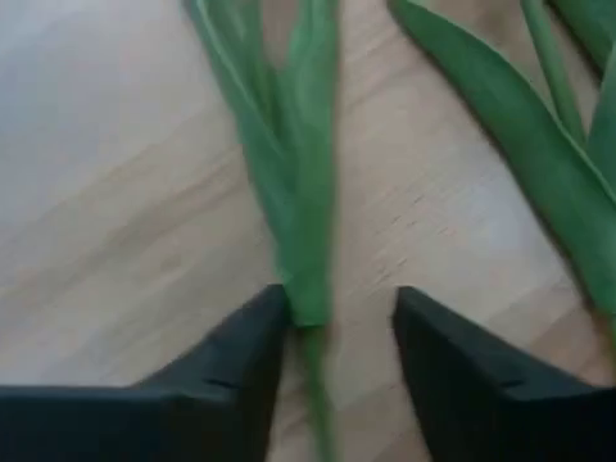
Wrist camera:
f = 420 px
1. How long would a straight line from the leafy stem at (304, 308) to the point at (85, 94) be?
3.1 inches
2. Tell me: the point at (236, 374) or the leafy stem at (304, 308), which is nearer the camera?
the point at (236, 374)
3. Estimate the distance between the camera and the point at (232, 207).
4.1 inches
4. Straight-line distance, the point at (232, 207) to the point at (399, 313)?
1.9 inches
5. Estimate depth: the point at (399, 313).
3.9 inches
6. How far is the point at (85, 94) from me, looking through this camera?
4.2 inches
